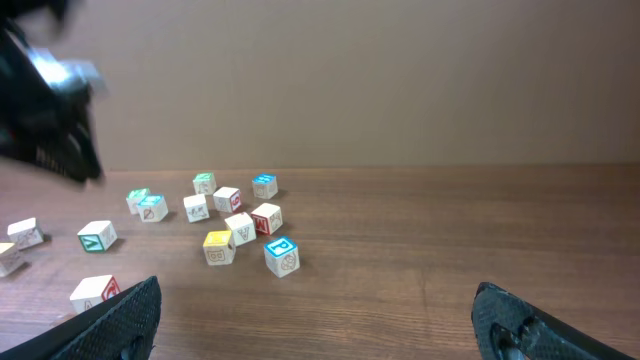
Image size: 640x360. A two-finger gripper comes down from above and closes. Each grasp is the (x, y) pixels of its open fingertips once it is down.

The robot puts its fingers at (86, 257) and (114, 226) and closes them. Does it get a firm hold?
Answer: Yes

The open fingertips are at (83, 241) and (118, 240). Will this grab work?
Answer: Yes

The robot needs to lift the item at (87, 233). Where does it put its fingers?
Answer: [[73, 244], [117, 247]]

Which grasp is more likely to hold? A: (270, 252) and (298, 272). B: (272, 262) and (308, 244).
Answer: A

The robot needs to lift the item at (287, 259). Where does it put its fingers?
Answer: [[263, 273], [300, 252]]

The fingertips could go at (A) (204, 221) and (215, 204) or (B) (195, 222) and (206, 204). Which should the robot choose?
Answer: B

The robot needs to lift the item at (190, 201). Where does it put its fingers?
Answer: [[181, 217], [214, 210]]

